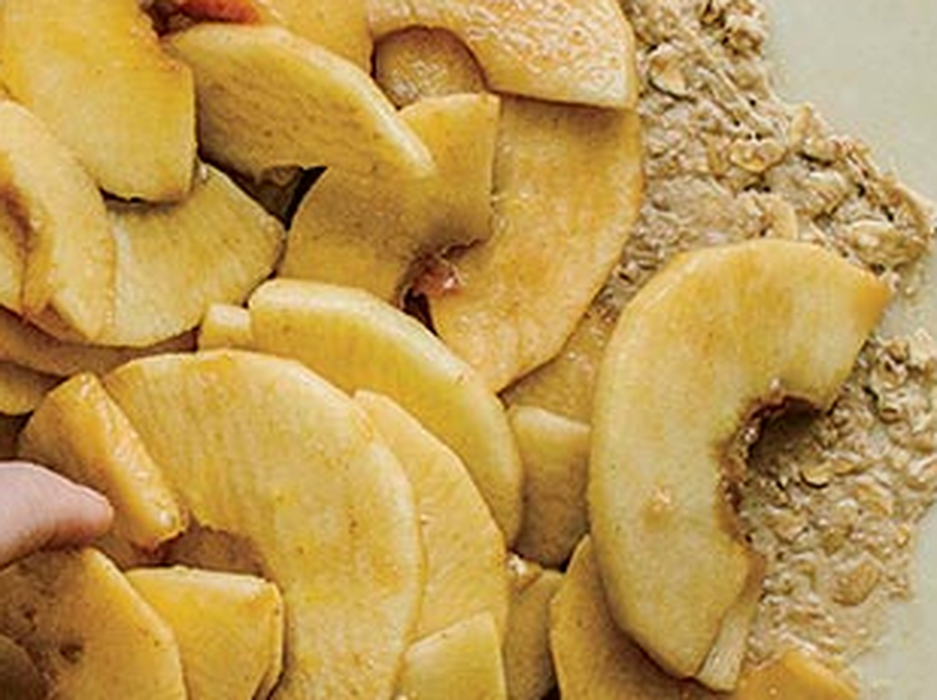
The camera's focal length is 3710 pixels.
1. Calculate the distance from the yellow apple slice at pixel (705, 422) to the pile of apple slice at pixel (247, 374). Roughly is fine.
Roughly 83 mm.
2. How long is the yellow apple slice at pixel (705, 422) physically? Roughly is fine.
Roughly 73 mm.
3. Tell me how wide the yellow apple slice at pixel (705, 422) is. Roughly is fine.
Roughly 40 mm.
